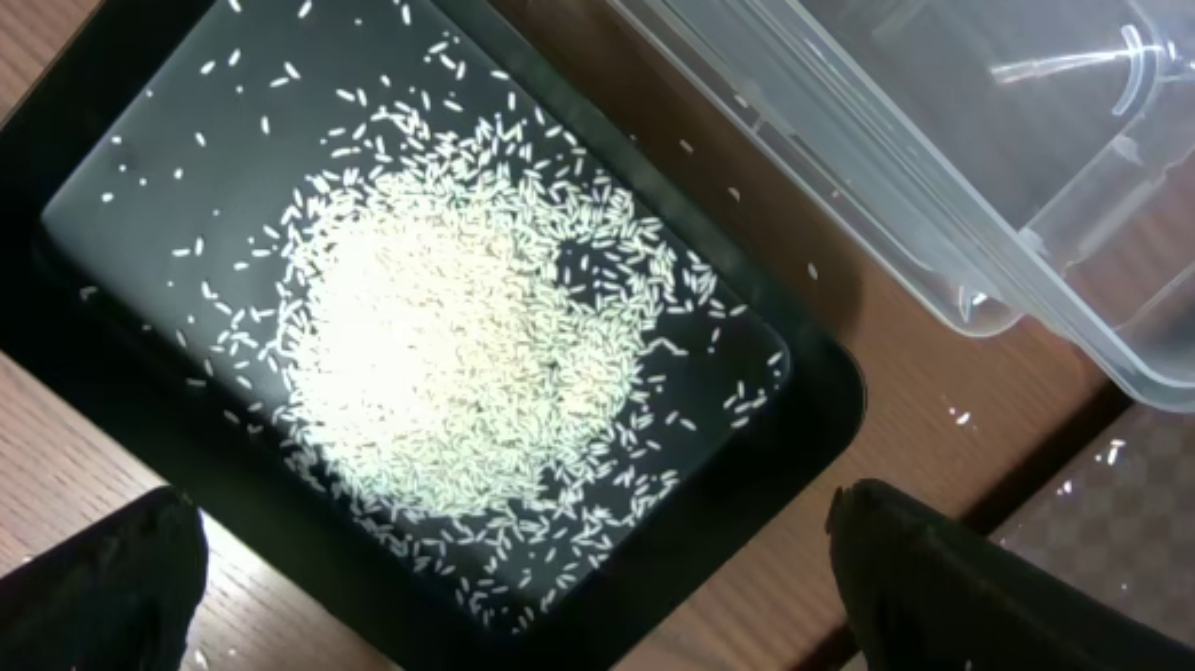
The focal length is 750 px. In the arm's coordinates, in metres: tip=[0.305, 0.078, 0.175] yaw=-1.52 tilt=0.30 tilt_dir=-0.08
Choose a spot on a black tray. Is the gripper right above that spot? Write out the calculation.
Black tray: at (14, 266)
Spot straight below the gripper: (487, 274)
Gap right in the image ≈ -0.169 m
Gap up in the image ≈ 0.002 m
Image right, in the arm's axes = (cos(yaw), sin(yaw)) = (cos(-1.52), sin(-1.52)) = (0.051, -0.999)
Image up, in the arm's axes = (-sin(yaw), cos(yaw)) = (0.999, 0.051)
Move = gap right * image right + gap up * image up = -0.169 * (0.051, -0.999) + 0.002 * (0.999, 0.051) = (-0.007, 0.169) m
Target = tip + move = (0.305, 0.078) + (-0.007, 0.169) = (0.298, 0.247) m
Distance to move = sqrt((-0.007)^2 + 0.169^2) = 0.169 m
Lined up (within 0.02 m)? 0.169 >= 0.02, so no
